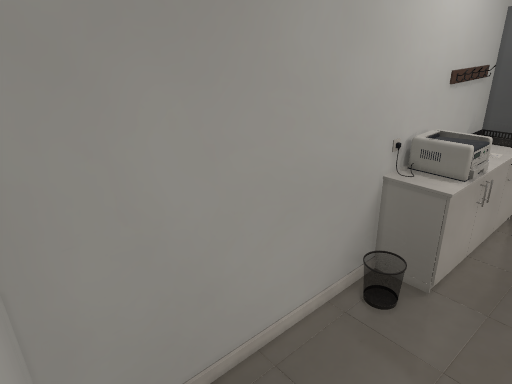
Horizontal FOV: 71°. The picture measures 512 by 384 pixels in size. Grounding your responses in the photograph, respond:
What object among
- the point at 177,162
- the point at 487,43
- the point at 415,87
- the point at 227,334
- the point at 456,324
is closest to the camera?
the point at 177,162

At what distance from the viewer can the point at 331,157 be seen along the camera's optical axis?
6.428 ft

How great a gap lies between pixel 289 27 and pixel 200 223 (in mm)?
911

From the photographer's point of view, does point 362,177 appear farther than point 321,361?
Yes

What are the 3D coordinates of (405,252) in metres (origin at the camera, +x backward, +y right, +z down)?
(-2.425, 1.016, 0.411)

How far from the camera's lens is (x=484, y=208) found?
2.611 m

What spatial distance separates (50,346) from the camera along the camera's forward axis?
3.989 feet

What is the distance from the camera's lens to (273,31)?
4.808ft

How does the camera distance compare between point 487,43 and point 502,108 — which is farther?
point 502,108

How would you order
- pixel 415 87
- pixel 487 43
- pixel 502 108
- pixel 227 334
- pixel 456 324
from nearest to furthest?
1. pixel 227 334
2. pixel 456 324
3. pixel 415 87
4. pixel 487 43
5. pixel 502 108

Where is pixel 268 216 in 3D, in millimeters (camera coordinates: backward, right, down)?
(-1756, 62, 121)

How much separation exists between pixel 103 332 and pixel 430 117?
2.487m

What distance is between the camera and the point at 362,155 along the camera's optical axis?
7.075 feet

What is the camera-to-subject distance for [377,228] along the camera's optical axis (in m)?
2.545

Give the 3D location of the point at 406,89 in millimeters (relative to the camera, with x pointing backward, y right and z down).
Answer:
(-2280, 962, -655)

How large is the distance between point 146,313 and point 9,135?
82.6 centimetres

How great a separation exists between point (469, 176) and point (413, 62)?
80.1cm

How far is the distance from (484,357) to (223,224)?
1573mm

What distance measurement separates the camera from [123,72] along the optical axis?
1.126m

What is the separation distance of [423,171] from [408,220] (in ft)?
1.177

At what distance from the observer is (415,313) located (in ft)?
7.248

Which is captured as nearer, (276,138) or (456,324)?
(276,138)

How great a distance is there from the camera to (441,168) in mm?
2316
